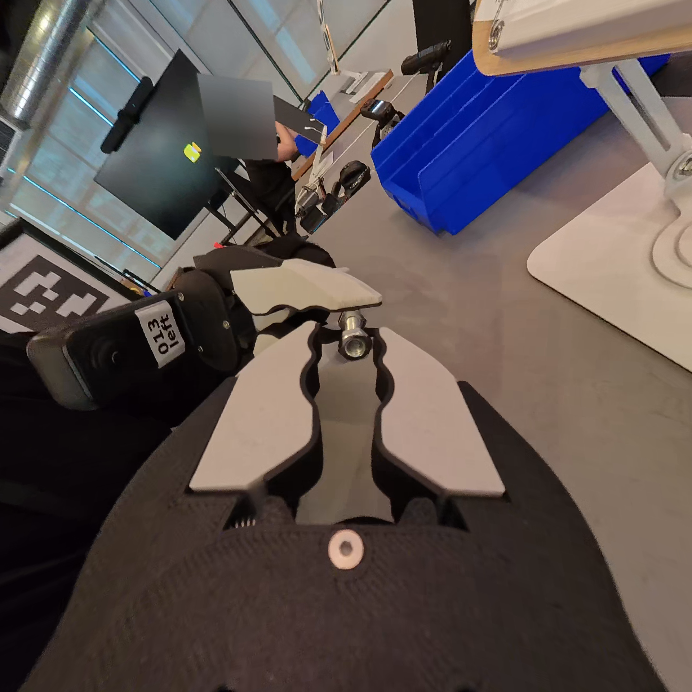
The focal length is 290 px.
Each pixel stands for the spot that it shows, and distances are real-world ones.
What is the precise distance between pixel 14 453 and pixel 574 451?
443 mm

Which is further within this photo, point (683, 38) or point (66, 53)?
point (66, 53)

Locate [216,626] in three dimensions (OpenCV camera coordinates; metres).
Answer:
(-0.019, 0.040, 0.042)

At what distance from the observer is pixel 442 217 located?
0.362 meters

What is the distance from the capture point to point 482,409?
8.4cm

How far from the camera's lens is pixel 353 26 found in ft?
12.303

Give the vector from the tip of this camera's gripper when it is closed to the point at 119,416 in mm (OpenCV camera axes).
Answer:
(-262, 89, 189)

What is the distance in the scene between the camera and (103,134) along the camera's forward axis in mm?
3953

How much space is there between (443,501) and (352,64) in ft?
17.805

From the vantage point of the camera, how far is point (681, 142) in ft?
0.680

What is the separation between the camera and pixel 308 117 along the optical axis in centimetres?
146.1

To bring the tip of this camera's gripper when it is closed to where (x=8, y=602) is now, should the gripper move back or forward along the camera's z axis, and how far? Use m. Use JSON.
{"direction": "forward", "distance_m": 0.055}

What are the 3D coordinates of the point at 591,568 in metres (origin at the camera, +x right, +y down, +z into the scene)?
(0.044, 0.039, 0.052)

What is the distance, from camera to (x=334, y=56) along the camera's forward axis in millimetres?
1786

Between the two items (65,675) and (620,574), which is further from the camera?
(620,574)

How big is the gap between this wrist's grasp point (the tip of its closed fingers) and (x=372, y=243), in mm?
422

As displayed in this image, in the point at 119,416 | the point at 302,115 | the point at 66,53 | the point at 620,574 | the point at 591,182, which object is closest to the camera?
the point at 620,574

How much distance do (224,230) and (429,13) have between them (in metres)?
4.382

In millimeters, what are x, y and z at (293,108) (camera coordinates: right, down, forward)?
(-268, -1206, 1475)

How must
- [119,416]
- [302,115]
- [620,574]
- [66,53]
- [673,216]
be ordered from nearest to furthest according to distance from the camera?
[620,574]
[673,216]
[119,416]
[302,115]
[66,53]

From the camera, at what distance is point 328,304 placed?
0.151 m

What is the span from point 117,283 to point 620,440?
0.984 metres

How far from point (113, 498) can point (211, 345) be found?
206mm

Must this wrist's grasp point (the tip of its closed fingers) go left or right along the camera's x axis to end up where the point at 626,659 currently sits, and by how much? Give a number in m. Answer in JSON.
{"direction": "right", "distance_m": 0.040}

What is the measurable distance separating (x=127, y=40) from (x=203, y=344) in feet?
17.541

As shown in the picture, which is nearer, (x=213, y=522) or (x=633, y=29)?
(x=213, y=522)

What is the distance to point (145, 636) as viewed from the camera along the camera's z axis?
4.1 centimetres
